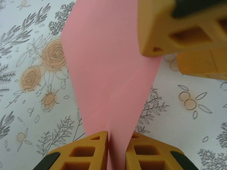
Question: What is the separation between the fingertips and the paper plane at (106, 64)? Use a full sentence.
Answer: The paper plane at (106, 64) lies roughly 5.8 cm from the fingertips.

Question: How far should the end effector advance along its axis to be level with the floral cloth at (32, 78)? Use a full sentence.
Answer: Depth-wise, along the approach, the floral cloth at (32, 78) lies in front of the fingers by 7.8 cm.

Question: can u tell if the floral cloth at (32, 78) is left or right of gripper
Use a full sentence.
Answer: Relative to my fingers, the floral cloth at (32, 78) is on my left.

